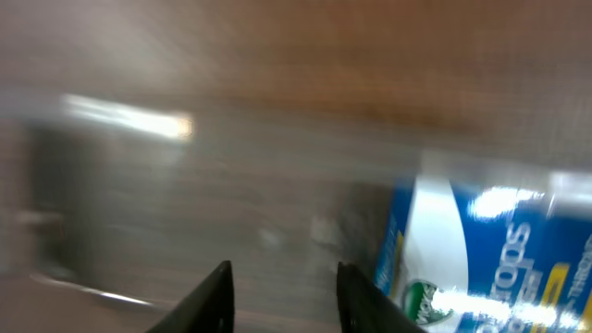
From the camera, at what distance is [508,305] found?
0.338 ft

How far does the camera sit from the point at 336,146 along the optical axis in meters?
0.137

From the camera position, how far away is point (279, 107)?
13.7 centimetres

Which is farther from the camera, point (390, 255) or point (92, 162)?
point (92, 162)

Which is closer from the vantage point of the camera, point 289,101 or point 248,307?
point 289,101

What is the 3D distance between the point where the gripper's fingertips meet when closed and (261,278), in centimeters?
6.8

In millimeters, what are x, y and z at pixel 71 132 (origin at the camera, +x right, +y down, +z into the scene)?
(-115, -17, 154)

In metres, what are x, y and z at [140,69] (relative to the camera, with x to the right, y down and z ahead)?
(-0.073, -0.046, 0.143)

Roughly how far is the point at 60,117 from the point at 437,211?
0.593 feet

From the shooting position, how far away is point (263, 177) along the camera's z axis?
0.475 feet

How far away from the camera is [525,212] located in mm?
97

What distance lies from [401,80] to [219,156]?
9.0cm

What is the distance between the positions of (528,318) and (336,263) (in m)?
0.076

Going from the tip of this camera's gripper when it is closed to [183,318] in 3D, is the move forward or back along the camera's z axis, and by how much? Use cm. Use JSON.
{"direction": "back", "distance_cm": 3.6}

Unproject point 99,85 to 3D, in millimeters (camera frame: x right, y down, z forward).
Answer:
(-96, -40, 147)

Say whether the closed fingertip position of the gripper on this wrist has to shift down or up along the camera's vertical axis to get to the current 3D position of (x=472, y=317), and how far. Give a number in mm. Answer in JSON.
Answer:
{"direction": "down", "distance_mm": 19}

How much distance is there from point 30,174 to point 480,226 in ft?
0.712

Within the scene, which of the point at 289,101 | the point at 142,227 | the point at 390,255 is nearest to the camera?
the point at 390,255

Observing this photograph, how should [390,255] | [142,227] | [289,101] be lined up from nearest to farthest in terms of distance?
1. [390,255]
2. [289,101]
3. [142,227]

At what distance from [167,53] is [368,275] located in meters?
0.143

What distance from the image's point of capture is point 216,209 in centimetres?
15.1

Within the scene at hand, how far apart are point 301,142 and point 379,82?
0.142ft

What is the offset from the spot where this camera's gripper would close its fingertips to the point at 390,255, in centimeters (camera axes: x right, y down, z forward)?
(3.6, -0.1, 1.6)

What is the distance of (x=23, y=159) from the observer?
162 millimetres

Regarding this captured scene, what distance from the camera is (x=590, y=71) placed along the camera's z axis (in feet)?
0.386

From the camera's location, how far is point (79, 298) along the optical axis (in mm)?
176
